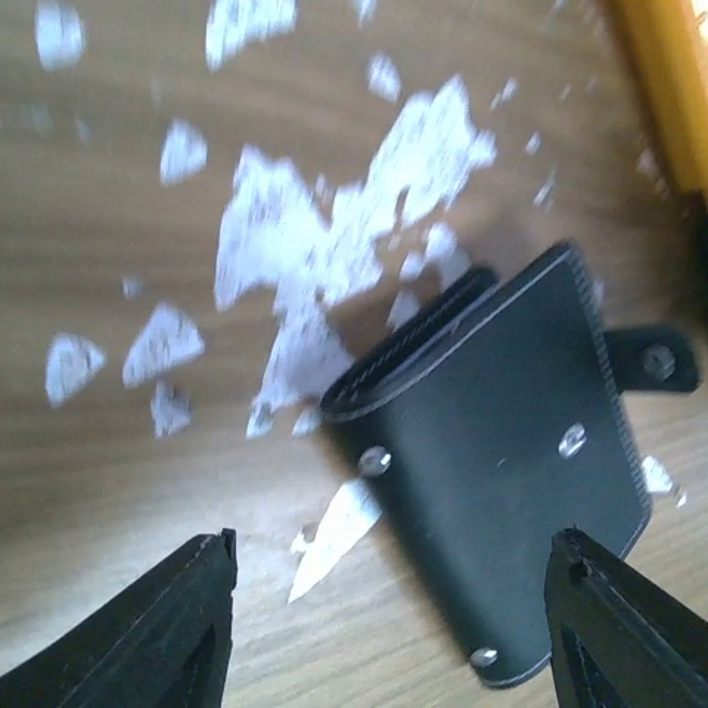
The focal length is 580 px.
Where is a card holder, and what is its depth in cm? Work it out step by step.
Pixel: (503, 471)
Endpoints: (405, 551), (675, 333)
Apparent size = sqrt((675 - 405)^2 + (551 - 333)^2) = 347 px
Real size: about 9.4 cm
Depth = focal length * real size / apparent size = 580 * 9.4 / 347 = 15.7 cm
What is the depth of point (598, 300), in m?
0.206
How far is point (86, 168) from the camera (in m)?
0.105
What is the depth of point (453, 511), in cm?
14.2
